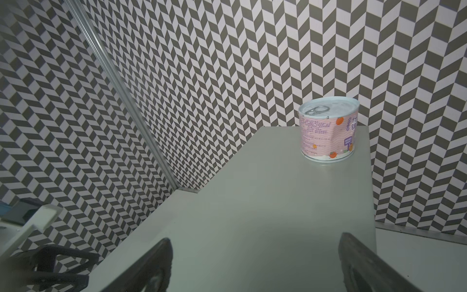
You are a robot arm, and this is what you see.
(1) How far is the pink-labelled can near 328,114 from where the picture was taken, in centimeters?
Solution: 19.4 centimeters
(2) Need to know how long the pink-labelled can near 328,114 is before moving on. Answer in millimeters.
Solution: 90 millimeters
